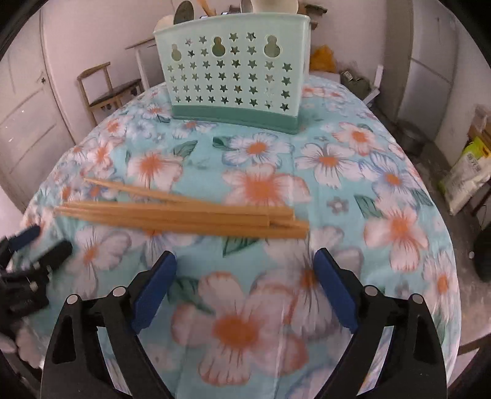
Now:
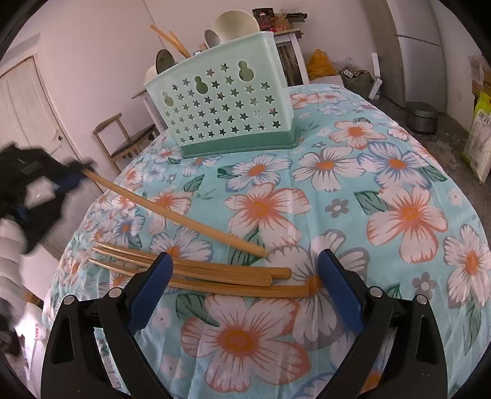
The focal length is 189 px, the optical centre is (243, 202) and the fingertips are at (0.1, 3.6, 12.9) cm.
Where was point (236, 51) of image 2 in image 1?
[270, 24]
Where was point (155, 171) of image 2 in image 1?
[141, 127]
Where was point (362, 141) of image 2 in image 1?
[365, 148]
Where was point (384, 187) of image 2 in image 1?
[379, 197]
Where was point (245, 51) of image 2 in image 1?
[280, 27]
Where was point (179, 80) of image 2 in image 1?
[195, 36]
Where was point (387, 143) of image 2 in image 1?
[386, 157]
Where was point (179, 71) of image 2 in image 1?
[199, 27]
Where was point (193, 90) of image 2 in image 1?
[207, 50]
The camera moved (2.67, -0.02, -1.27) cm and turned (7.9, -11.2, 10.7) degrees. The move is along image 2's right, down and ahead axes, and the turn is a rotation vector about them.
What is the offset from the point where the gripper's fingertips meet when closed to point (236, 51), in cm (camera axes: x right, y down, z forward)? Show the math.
Match in image 1: (270, 24)
Lens distortion: large, but it mostly cancels out here
With the camera's turn undone = (270, 24) rotated by (-7.9, 11.2, -10.7) degrees = (275, 59)
Disparity in x = 275 - 236 = 39 px
Pixels from centre = 275 - 243 = 32 px
Depth = (focal length · move right - pixels from centre · move ahead) / disparity = (189 · 2.67 - 32 · (-1.27)) / 39 = (504.63 - (-40.64)) / 39 = 545.27 / 39 = 14.0 cm
Right of the camera ≈ -0.7 cm
Down from the camera ≈ -14.8 cm
Offset = (right, down, depth) - fingertips = (-0.7, -14.8, 14.0) - (0.1, 3.6, 12.9) = (-0.8, -18.4, 1.1) cm
If I closed now, would that point be between the fingertips? no
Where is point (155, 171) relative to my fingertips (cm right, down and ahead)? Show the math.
Match in image 1: (141, 127)
Lens distortion: too large to triangulate
Depth by eye ≈ 26.5 cm
Right of the camera ≈ -13.5 cm
Down from the camera ≈ -4.8 cm
Offset = (right, down, depth) - fingertips = (-13.5, -4.8, 26.5) - (0.1, 3.6, 12.9) = (-13.6, -8.4, 13.6) cm
If I closed now, would that point be between the fingertips? no
